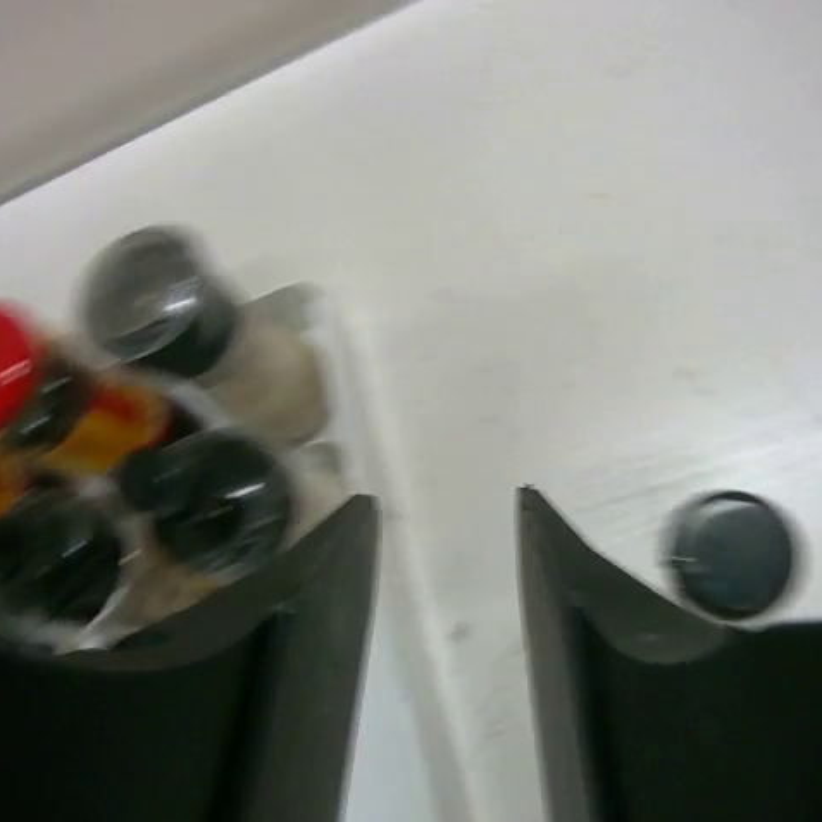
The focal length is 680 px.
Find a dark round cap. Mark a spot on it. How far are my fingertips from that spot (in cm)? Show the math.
Where the fingertips would meet: at (445, 507), depth ~ 14.9 cm
Dark round cap: at (733, 550), depth ~ 21.3 cm
Forward = object depth - fingertip depth = 21.3 - 14.9 = 6.4 cm
Right of the fingertips ~ 8.8 cm
Down from the fingertips ~ 2.2 cm
Distance = sqrt(forward**2 + right**2 + down**2) = sqrt(6.4**2 + 8.8**2 + 2.2**2) = 11.1 cm
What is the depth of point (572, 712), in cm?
6.8
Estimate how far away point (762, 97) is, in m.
0.383
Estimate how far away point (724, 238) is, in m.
0.361
